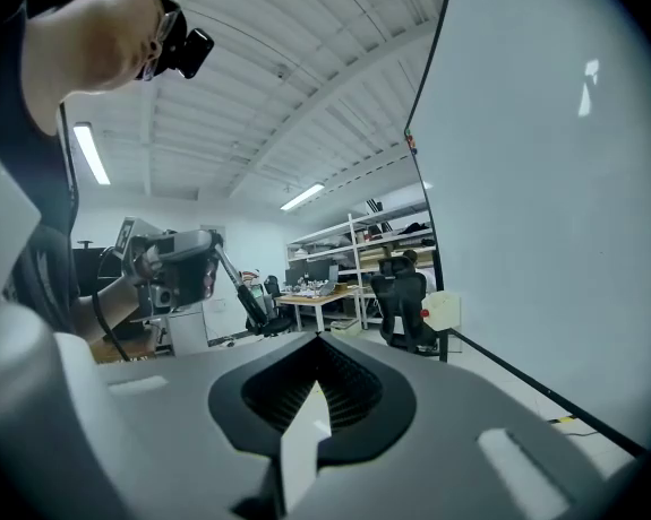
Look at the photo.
the surface at column 293, row 225 to the surface at column 310, row 190 dist: 1.63m.
which farther the surface at column 236, row 165 vs the surface at column 457, row 312: The surface at column 236, row 165.
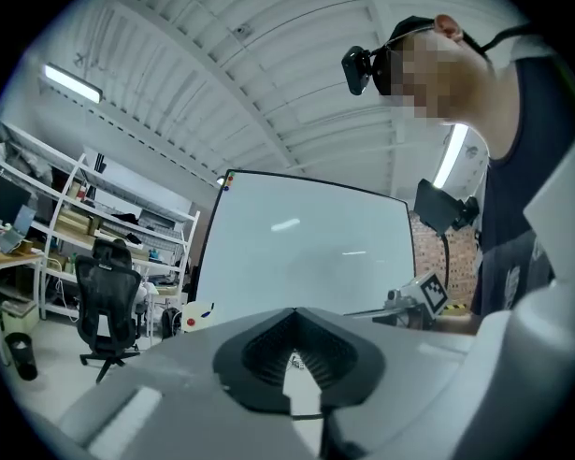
the surface at column 252, row 185 to the surface at column 252, row 173 dist: 0.08m.
which farther the surface at column 252, row 185 vs the surface at column 257, row 253: The surface at column 252, row 185.
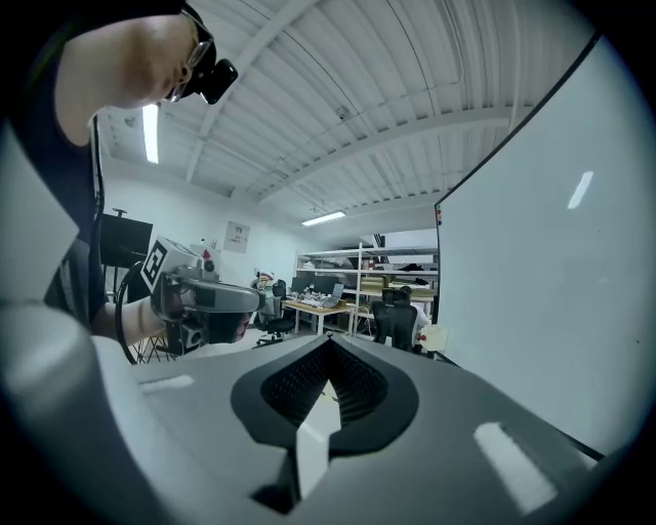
the surface at column 444, row 173 to the surface at column 215, row 136 dist: 3.26m.
which farther the surface at column 444, row 173 vs the surface at column 215, row 211: The surface at column 215, row 211.
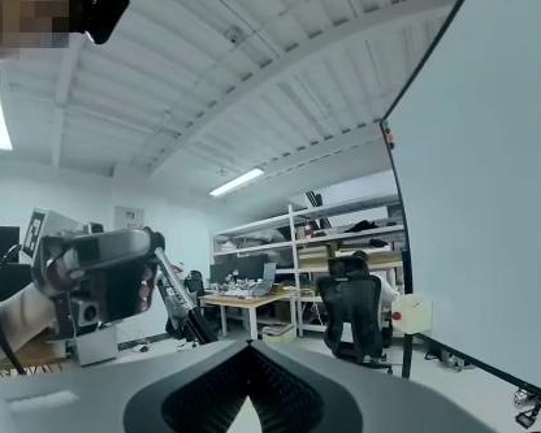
the surface at column 334, row 99 to the surface at column 174, row 198 dist: 2.85m.
which farther the surface at column 330, row 148 vs the surface at column 213, row 91: The surface at column 330, row 148.
